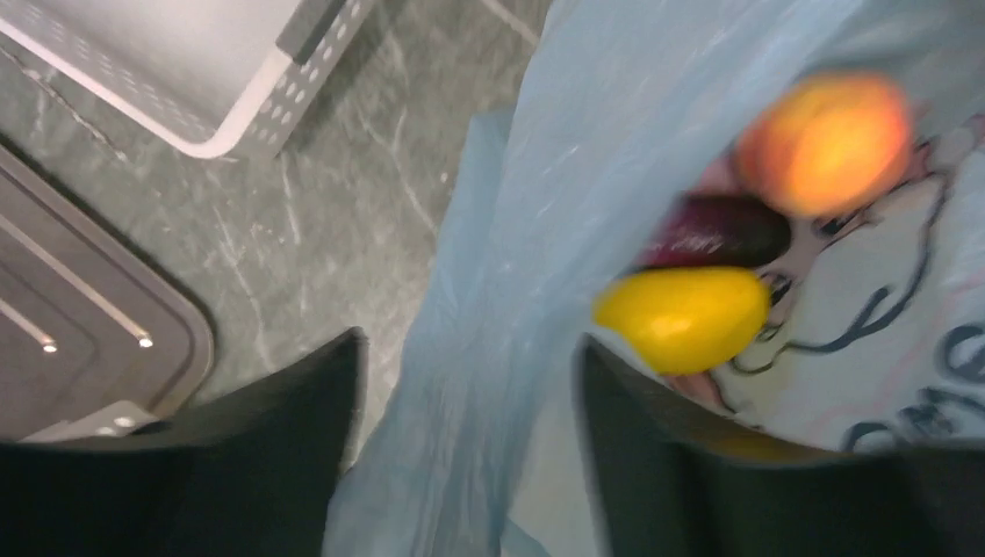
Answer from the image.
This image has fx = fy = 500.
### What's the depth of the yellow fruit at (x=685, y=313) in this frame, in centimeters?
27.5 centimeters

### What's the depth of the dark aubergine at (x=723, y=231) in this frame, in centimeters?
28.8 centimeters

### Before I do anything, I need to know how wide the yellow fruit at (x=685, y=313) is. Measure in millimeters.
59 millimeters

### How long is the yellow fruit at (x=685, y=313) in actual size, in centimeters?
9.2 centimeters

